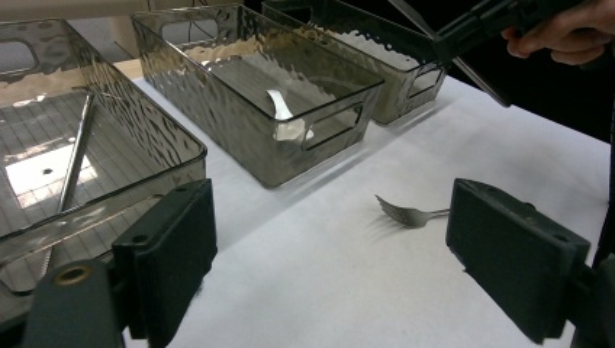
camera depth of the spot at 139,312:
6.5 centimetres.
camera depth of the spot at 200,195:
8.6 centimetres.
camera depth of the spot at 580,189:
37.1 centimetres.
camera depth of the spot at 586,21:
24.5 centimetres.
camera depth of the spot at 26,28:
29.8 centimetres.
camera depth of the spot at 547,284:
6.4 centimetres.
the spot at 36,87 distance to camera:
33.2 centimetres.
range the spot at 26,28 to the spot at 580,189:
61.7 centimetres.
